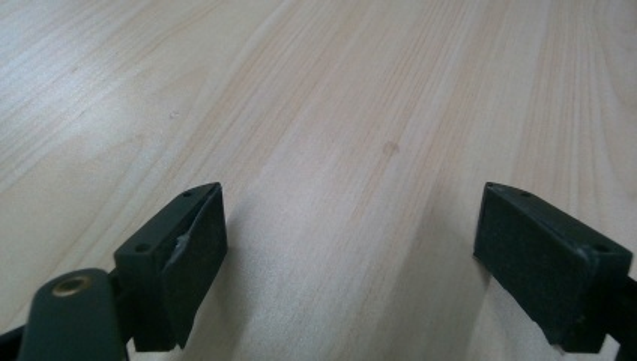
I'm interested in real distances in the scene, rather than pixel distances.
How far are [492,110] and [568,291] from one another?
0.09 meters

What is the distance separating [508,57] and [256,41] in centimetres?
11.5

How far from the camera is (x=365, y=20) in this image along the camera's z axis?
0.16m

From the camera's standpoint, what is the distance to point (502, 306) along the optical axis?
94 mm

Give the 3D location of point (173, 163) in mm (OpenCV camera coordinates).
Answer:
(-53, -6, 119)

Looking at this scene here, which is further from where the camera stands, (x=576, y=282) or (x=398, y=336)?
(x=398, y=336)

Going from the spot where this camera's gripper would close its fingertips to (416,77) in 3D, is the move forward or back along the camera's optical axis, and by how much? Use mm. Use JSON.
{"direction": "forward", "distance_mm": 26}

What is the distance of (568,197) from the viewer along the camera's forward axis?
0.365 feet

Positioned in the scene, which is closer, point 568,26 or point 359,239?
point 359,239

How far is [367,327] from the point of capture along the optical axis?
0.09m

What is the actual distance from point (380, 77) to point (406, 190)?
0.05 metres

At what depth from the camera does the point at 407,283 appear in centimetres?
9.8

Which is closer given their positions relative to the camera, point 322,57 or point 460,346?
point 460,346

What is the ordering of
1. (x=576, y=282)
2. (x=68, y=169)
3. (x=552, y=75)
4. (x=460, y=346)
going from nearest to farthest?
(x=576, y=282), (x=460, y=346), (x=68, y=169), (x=552, y=75)

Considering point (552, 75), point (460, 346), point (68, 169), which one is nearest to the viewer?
point (460, 346)

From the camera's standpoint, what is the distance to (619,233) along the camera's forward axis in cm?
10.5

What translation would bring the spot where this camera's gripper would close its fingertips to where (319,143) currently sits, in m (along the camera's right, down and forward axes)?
(-0.009, -0.021, 0.009)

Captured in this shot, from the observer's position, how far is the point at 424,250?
10.3 centimetres

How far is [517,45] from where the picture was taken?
0.15 metres

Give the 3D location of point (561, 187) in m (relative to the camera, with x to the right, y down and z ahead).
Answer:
(0.085, 0.002, 0.113)

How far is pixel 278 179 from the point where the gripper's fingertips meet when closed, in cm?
2.5

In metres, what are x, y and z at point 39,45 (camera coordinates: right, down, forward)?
(-0.129, -0.062, 0.150)

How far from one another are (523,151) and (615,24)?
100 millimetres

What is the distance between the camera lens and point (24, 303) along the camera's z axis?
3.67 inches

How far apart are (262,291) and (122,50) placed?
12.8cm

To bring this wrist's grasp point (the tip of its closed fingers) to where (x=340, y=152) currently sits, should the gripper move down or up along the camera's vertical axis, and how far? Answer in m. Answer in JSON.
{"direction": "up", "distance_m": 0.018}

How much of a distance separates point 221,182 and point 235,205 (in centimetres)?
1.1
